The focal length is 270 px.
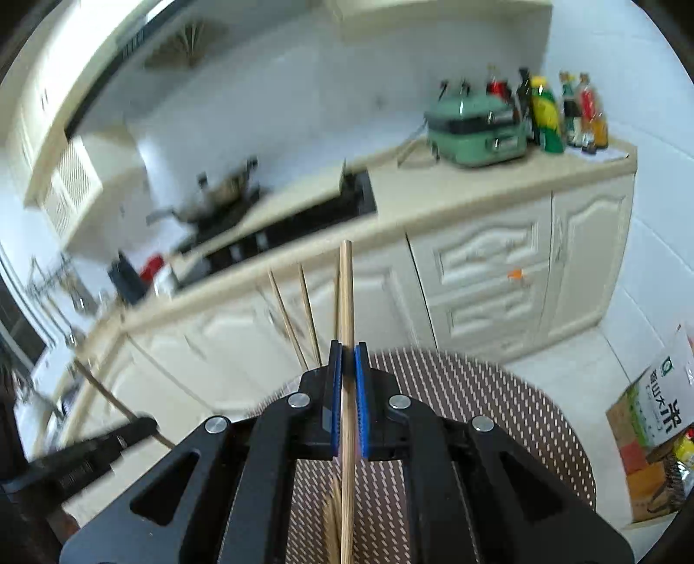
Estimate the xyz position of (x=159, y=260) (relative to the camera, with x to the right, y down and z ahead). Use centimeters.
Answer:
(-108.4, -12.7, 127.1)

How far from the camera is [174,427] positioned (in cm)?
95.7

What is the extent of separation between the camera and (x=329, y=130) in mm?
941

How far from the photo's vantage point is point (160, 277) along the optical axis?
31.97 inches

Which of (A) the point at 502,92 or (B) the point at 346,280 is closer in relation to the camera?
(B) the point at 346,280

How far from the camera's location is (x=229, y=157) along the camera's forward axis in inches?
39.32

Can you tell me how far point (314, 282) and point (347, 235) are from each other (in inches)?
6.06

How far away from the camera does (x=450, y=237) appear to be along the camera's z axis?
58.7 centimetres

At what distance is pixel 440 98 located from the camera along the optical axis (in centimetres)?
80.5

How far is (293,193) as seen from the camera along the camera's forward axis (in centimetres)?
80.0

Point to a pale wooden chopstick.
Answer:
[346, 295]

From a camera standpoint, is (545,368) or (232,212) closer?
(232,212)

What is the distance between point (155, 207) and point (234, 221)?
80.4 centimetres

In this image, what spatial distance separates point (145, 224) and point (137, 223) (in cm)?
6.9

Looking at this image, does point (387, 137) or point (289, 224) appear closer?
point (289, 224)

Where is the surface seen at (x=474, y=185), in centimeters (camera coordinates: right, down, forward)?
(30.8, -23.4, 56.3)

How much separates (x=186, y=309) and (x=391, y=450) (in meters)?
0.867

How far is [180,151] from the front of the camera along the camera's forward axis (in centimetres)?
95.6
